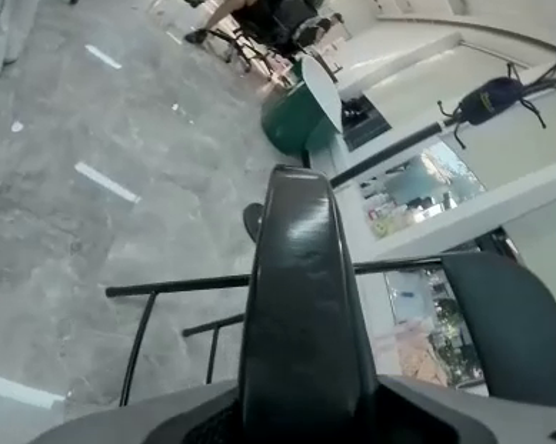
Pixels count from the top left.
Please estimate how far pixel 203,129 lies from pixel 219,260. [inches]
32.1 in

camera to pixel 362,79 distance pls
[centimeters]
261.1 cm

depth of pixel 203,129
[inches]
49.6 in

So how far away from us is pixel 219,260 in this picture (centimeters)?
88.8 cm

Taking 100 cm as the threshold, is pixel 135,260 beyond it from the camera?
no

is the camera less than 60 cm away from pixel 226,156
no

